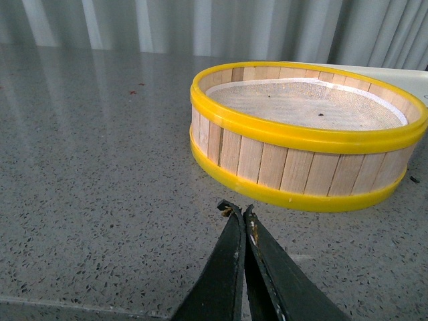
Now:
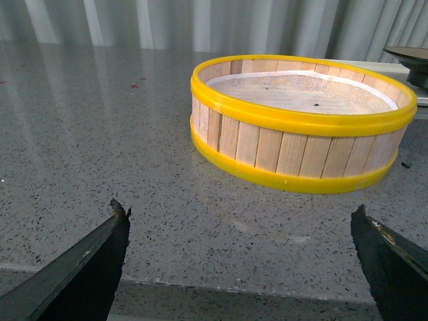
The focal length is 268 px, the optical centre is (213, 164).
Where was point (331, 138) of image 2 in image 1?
[339, 156]
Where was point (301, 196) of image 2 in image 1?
[306, 214]
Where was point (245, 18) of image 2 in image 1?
[246, 22]
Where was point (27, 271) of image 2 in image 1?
[11, 302]
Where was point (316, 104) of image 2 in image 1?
[321, 114]
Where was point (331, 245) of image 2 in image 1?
[339, 272]
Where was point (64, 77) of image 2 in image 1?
[61, 83]
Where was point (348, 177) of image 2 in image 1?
[356, 195]
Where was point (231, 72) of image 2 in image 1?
[232, 79]
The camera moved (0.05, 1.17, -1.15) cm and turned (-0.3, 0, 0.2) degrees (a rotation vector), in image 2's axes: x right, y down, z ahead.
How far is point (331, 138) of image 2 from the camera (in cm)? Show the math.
In image 1: (339, 156)
Lens distortion: small
Without the rotation = (339, 156) rotated by (0.3, 0, -0.2) degrees = (339, 154)
Disparity in y = 154 - 138 = 16 px
Pixels from centre = 154 - 164 = -10 px
Depth = (focal length * move down - pixels from centre * move ahead) / disparity = (268 * 1.17 - (-10) * (-1.15)) / 16 = (313.56 - 11.5) / 16 = 302.06 / 16 = 18.9 cm
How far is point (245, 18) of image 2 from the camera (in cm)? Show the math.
In image 1: (246, 22)
Lens distortion: small
Without the rotation = (246, 22) rotated by (0.3, 0, -0.2) degrees = (246, 20)
Disparity in y = 20 - 18 = 2 px, too small to triangulate
Estimated depth: about 71.0 cm
